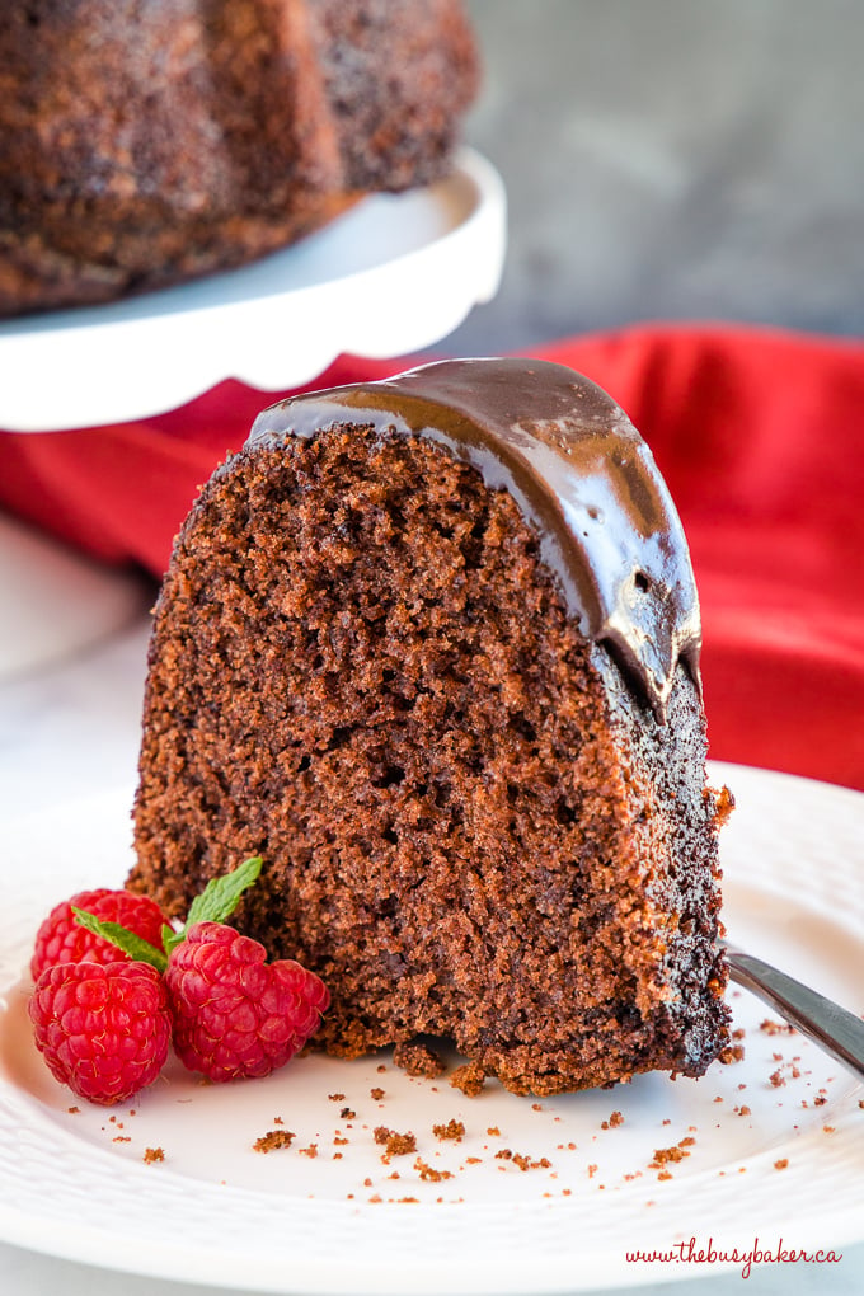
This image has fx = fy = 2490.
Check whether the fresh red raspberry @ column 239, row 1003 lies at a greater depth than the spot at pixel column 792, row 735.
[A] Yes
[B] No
[B]
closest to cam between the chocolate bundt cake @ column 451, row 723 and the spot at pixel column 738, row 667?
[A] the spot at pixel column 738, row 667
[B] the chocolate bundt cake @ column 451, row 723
[B]
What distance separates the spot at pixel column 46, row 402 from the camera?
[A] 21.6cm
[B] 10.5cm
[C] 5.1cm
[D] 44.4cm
[D]
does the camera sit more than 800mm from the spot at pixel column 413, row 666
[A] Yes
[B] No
[B]
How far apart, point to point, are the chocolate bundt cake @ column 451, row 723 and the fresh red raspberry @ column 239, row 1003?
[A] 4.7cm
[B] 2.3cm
[A]
